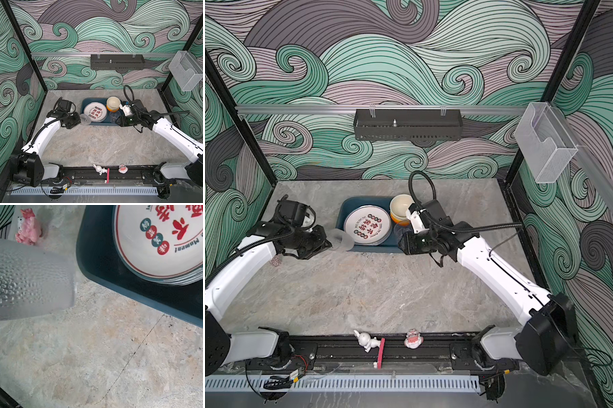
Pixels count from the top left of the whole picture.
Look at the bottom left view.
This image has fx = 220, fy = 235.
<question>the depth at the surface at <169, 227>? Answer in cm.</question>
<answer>29.6 cm.</answer>
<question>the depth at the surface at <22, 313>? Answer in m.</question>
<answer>0.246 m.</answer>
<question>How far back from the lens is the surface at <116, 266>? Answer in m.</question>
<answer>0.372 m.</answer>
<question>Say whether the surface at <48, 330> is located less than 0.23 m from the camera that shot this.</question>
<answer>No.</answer>
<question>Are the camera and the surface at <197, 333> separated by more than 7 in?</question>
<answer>Yes.</answer>
